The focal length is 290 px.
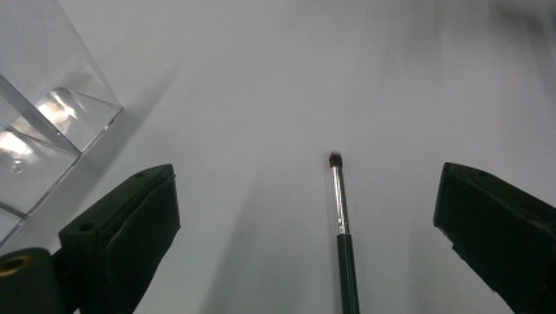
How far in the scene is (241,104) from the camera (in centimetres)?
20.0

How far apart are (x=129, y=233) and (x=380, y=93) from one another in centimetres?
19.5

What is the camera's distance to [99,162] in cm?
17.0

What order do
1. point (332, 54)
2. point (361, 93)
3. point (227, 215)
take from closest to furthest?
point (227, 215)
point (361, 93)
point (332, 54)

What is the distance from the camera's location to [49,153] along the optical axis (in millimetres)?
151

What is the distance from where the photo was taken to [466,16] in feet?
0.885

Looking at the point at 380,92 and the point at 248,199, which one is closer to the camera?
the point at 248,199

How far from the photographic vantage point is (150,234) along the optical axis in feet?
0.244

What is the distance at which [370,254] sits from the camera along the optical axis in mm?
149

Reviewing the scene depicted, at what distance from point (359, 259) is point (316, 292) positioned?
28 millimetres

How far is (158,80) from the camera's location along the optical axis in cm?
20.9

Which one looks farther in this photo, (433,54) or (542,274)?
(433,54)

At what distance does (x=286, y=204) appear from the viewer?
0.162 m

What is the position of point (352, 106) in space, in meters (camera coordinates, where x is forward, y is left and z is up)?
(0.204, -0.053, 0.036)

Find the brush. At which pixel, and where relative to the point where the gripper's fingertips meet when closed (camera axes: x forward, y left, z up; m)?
(341, 216), offset (0.046, -0.026, -0.026)

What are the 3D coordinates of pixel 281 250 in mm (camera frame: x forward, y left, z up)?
(149, -2, -49)

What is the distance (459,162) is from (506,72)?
0.364ft
